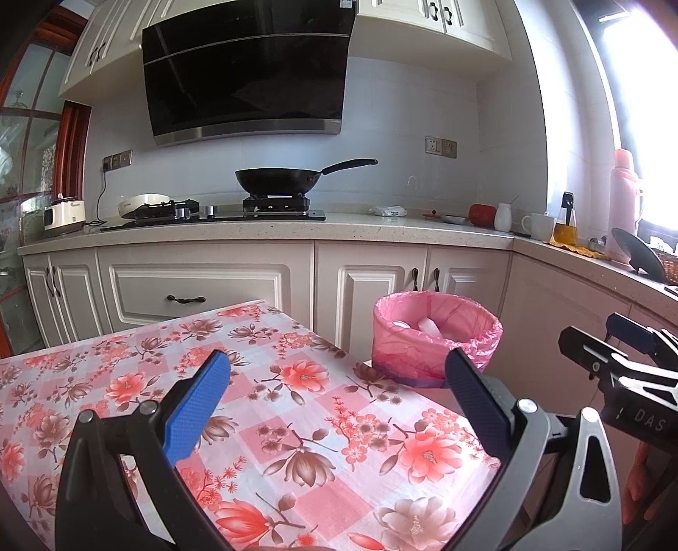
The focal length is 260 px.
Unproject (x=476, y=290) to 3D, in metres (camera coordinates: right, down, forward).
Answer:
(0.417, 0.036, 0.709)

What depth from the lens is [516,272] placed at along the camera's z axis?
655 millimetres

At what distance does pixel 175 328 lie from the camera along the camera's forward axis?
1.540ft

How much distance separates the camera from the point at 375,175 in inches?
44.41

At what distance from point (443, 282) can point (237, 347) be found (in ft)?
1.81

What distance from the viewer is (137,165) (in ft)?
3.25

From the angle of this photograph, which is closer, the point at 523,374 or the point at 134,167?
the point at 523,374

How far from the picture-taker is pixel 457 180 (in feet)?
3.78

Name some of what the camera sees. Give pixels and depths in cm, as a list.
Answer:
- floral tablecloth (297, 407): 30.9 cm

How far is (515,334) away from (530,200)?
0.54 m

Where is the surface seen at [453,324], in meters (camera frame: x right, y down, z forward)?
(0.253, 0.099, 0.530)

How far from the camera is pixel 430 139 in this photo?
1.09 m

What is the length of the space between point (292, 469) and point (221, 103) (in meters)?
1.21

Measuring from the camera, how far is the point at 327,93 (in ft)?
2.81

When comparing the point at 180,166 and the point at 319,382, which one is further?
the point at 180,166

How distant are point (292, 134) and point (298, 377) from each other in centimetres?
105.3

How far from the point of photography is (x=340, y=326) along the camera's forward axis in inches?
27.83

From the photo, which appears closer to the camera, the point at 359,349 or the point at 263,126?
the point at 359,349
